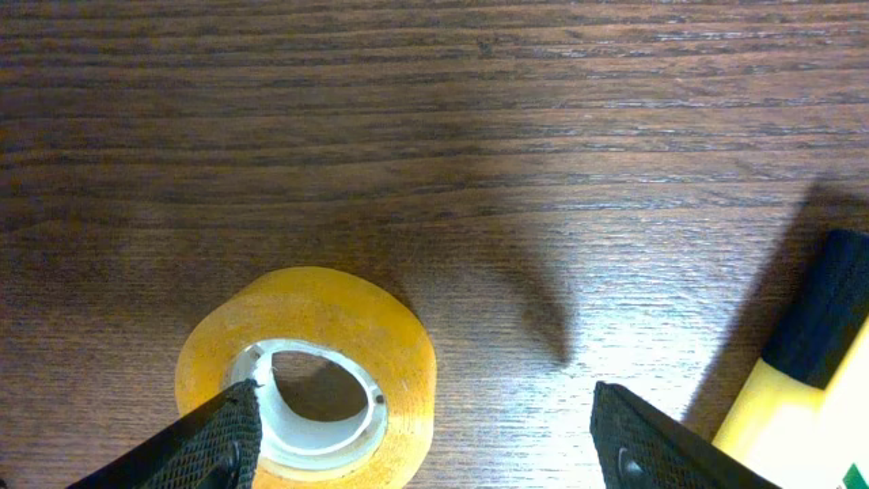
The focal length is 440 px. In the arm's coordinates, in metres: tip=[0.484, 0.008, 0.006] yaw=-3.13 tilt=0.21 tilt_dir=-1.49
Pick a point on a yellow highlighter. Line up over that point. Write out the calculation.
Yellow highlighter: at (794, 428)
Where the gripper would land: (429, 401)
Gap right in the image ~ 0.081 m
Gap up in the image ~ -0.006 m
Image right, in the arm's axes = (cos(yaw), sin(yaw)) = (cos(-3.13), sin(-3.13)) = (-1.000, -0.012)
Image up, in the arm's axes = (-sin(yaw), cos(yaw)) = (0.012, -1.000)
Move = gap right * image right + gap up * image up = 0.081 * (-1.000, -0.012) + (-0.006) * (0.012, -1.000) = (-0.081, 0.005) m
New position = tip + move = (0.484, 0.008) + (-0.081, 0.005) = (0.403, 0.013) m
Length of the move = sqrt((-0.081)**2 + 0.005**2) = 0.081 m
Lined up before the move (within 0.02 m)? 0.081 >= 0.02, so no
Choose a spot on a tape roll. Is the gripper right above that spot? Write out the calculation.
Tape roll: at (308, 310)
Where the gripper would land: (429, 401)
Gap right in the image ~ -0.025 m
Gap up in the image ~ 0.021 m
Image right, in the arm's axes = (cos(yaw), sin(yaw)) = (cos(-3.13), sin(-3.13)) = (-1.000, -0.012)
Image up, in the arm's axes = (-sin(yaw), cos(yaw)) = (0.012, -1.000)
Move = gap right * image right + gap up * image up = -0.025 * (-1.000, -0.012) + 0.021 * (0.012, -1.000) = (0.025, -0.021) m
New position = tip + move = (0.484, 0.008) + (0.025, -0.021) = (0.509, -0.013) m
Length of the move = sqrt(0.025**2 + (-0.021)**2) = 0.033 m
Lined up (within 0.02 m)? 0.033 >= 0.02, so no
